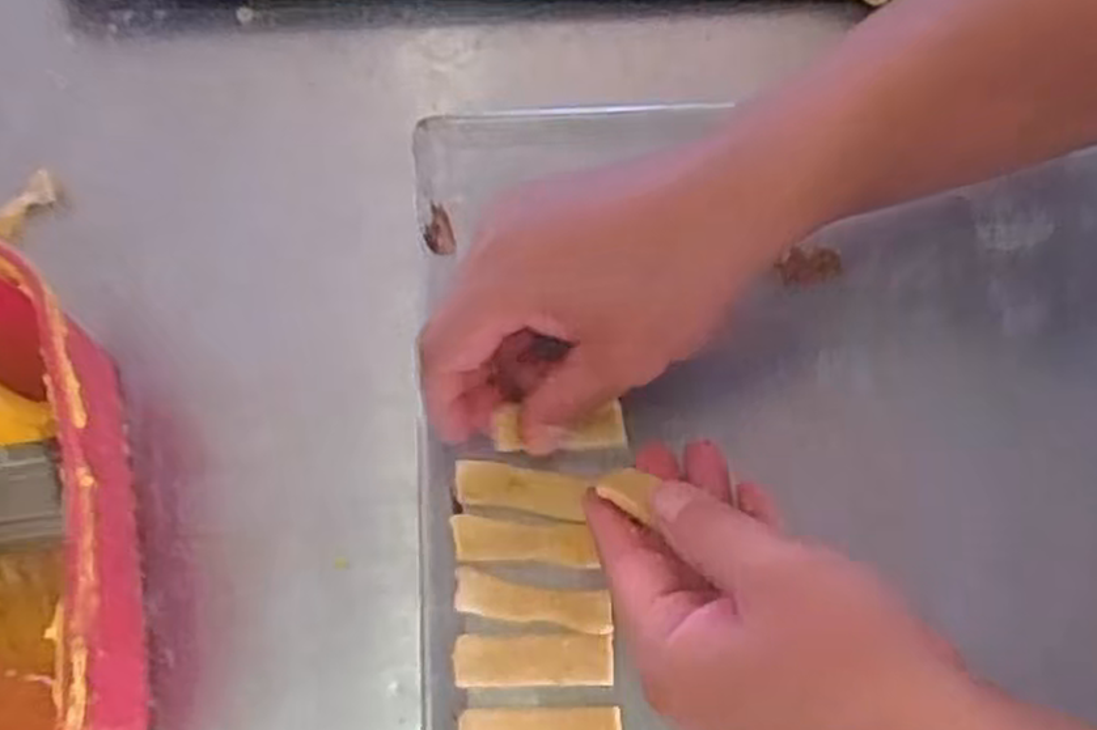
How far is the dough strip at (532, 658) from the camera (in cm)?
35.4
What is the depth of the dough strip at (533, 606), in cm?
35.8
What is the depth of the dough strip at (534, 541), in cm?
36.4
